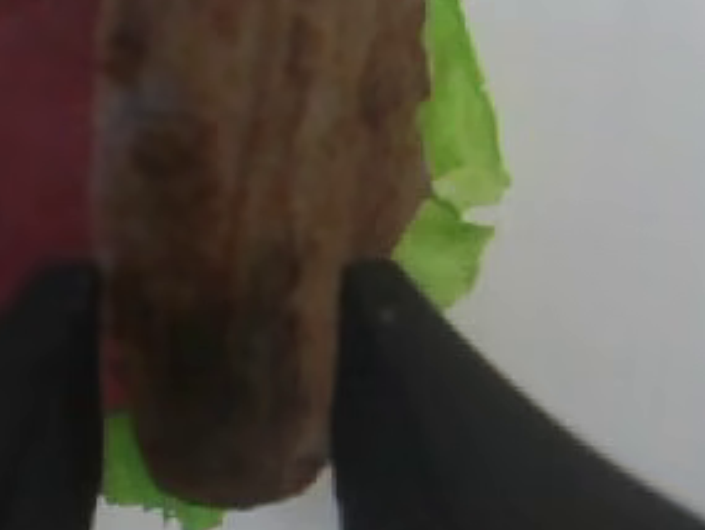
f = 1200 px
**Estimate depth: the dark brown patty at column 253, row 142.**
10.5 centimeters.

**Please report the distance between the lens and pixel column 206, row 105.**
10.2 centimeters.

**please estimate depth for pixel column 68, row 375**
9.9 centimeters.

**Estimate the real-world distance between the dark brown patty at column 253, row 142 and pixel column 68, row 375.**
2.5 centimeters.

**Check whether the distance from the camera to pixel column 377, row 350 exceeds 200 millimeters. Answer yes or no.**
No.

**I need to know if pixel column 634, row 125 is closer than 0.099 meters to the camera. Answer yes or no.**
No.

